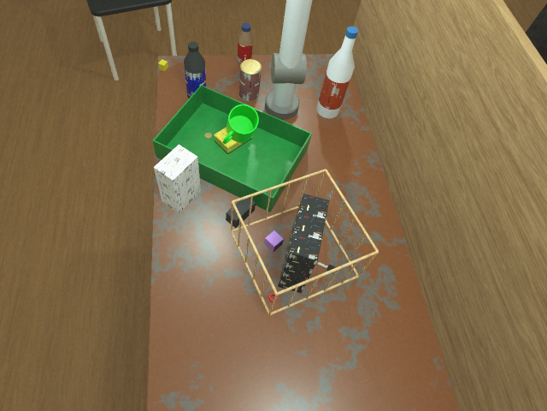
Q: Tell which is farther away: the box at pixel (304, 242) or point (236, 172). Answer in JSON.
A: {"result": "point (236, 172)"}
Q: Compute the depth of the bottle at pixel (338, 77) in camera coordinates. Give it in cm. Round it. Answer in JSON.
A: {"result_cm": 119}
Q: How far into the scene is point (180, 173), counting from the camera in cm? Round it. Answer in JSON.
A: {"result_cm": 97}
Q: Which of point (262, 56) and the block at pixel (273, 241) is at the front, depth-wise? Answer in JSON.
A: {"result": "block at pixel (273, 241)"}
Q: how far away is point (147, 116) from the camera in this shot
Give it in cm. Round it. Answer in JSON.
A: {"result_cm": 233}
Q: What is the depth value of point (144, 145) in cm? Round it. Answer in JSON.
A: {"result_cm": 221}
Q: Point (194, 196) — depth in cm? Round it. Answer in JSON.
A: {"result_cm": 112}
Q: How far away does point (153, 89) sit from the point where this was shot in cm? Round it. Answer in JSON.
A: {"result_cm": 244}
